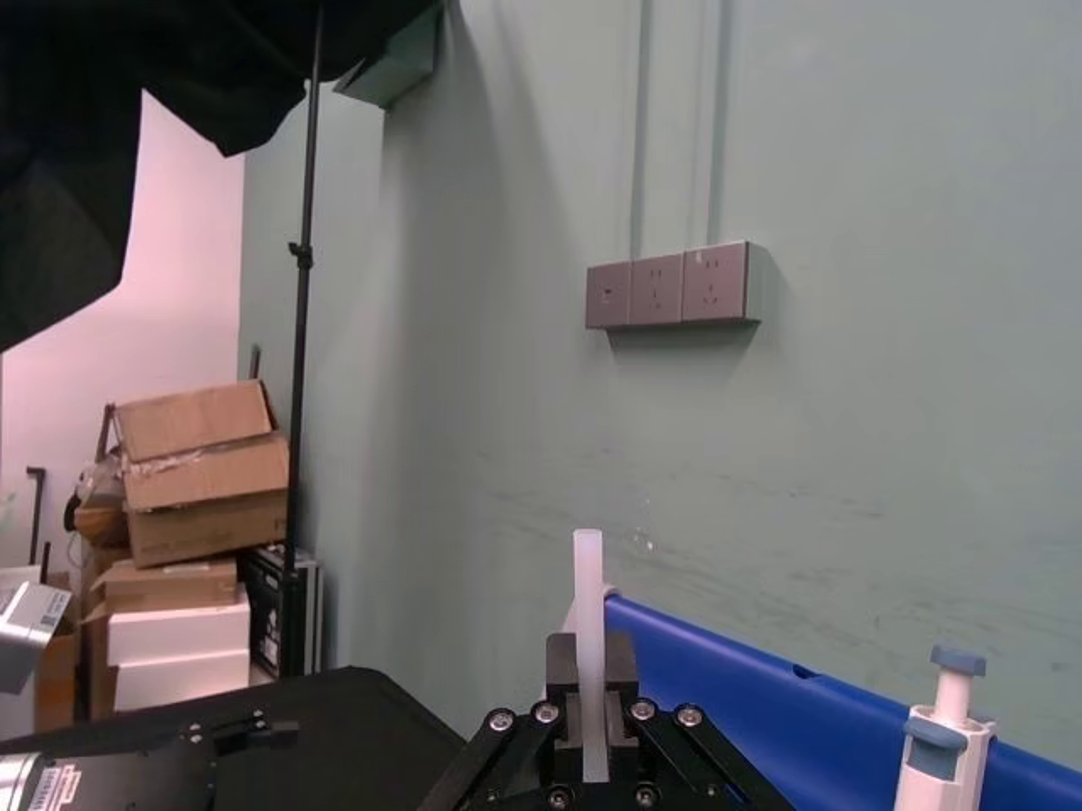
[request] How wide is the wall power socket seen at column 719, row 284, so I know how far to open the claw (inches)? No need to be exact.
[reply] 3 in
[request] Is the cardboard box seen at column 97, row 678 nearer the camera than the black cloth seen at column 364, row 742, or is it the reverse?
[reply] The black cloth
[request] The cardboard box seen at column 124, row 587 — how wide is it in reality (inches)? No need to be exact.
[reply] 4 in
